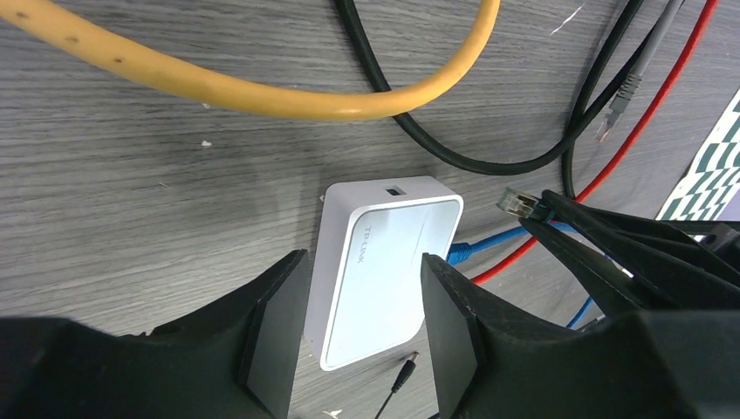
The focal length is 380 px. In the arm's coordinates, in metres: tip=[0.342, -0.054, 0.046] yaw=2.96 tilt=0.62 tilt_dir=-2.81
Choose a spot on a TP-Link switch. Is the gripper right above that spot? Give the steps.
TP-Link switch: pixel (388, 236)
Spot straight below the gripper: (346, 240)
Gap right in the image ≈ 0.021 m
Gap up in the image ≈ -0.006 m
Image right, in the arm's axes = (cos(yaw), sin(yaw)) = (cos(2.96), sin(2.96)) = (-0.984, 0.181)
Image up, in the arm's axes = (-sin(yaw), cos(yaw)) = (-0.181, -0.984)
Move = gap right × image right + gap up × image up = 0.021 × (-0.984, 0.181) + (-0.006) × (-0.181, -0.984) = (-0.020, 0.010) m
Goal = tip + move = (0.342, -0.054) + (-0.020, 0.010) = (0.322, -0.044) m
Length of the move = √((-0.020)² + 0.010²) = 0.022 m
Lined up (within 0.02 m)? 0.022 ≥ 0.02, so no
